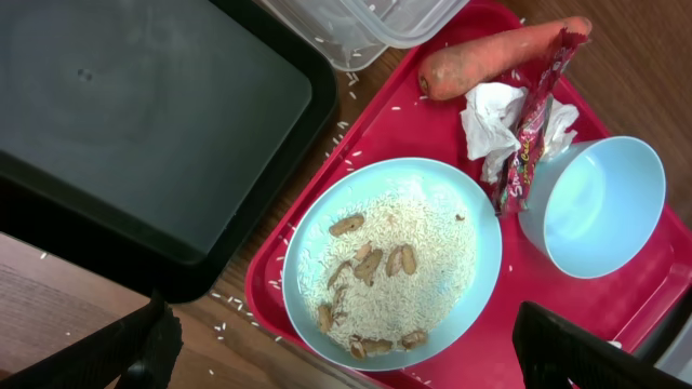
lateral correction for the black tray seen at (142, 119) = left
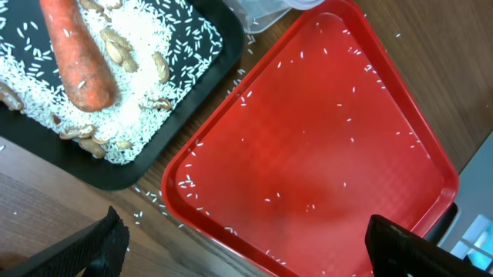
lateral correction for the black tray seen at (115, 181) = left
